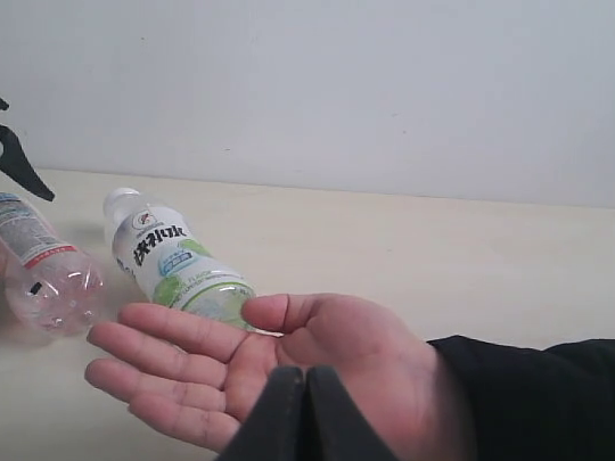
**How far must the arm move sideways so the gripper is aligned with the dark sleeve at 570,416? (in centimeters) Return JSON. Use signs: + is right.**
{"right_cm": 10.5}

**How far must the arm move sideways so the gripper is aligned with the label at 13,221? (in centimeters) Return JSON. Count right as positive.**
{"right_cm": -21.2}

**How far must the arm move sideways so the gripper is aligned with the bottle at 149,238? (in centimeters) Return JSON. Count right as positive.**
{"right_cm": -11.5}

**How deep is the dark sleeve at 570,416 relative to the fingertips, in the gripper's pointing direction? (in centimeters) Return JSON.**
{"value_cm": 7.9}

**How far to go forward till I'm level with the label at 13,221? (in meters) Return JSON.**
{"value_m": 0.306}

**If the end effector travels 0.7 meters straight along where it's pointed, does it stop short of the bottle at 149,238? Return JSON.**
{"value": false}

